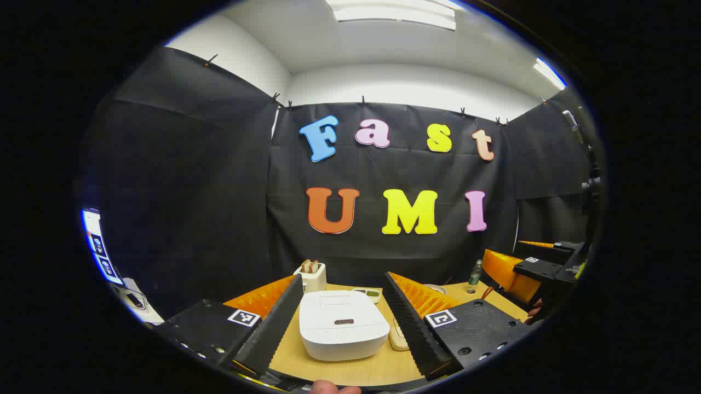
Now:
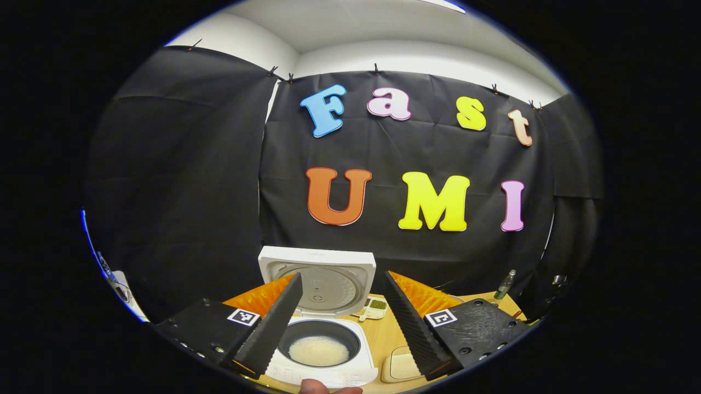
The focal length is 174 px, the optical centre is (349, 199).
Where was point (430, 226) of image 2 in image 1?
[407, 231]
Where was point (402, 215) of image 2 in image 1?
[385, 223]
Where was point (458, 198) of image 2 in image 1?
[428, 208]
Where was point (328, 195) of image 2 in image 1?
[324, 209]
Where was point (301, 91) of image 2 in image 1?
[299, 119]
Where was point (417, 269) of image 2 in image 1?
[400, 266]
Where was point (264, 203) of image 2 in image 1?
[270, 216]
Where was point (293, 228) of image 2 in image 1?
[295, 237]
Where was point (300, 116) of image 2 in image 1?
[299, 143]
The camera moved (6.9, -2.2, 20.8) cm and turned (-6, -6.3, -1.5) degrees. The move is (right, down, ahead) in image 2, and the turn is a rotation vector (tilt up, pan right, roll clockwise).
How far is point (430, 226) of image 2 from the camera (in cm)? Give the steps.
In image 1: (407, 231)
Lens distortion: too large to triangulate
Estimated depth ≈ 74.0 cm
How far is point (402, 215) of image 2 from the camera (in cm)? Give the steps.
In image 1: (385, 223)
Lens distortion: small
Corrected for the turn = (385, 223) rotated by (6, 6.3, 1.5) degrees = (405, 206)
Disparity in y = 206 - 215 = -9 px, too small to triangulate
Estimated depth ≈ 77.4 cm
